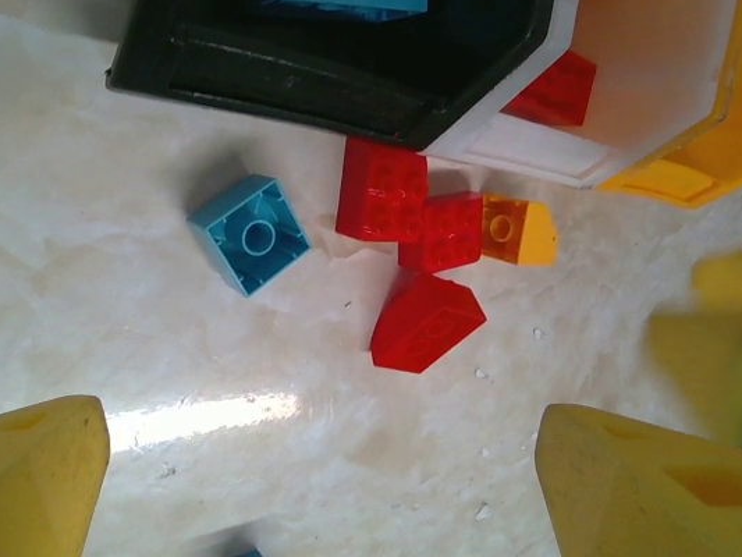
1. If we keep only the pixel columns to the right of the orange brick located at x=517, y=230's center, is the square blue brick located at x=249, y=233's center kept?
No
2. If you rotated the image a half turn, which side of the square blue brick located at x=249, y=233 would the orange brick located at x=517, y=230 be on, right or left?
Left
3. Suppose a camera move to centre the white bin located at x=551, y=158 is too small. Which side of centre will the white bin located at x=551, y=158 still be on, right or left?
Right
